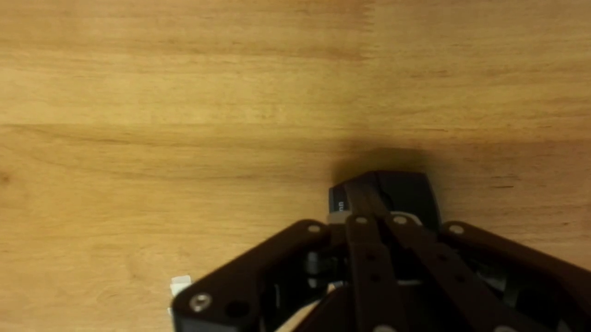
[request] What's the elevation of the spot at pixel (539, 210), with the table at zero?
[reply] About 0.0 cm.
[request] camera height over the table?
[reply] About 18.4 cm.
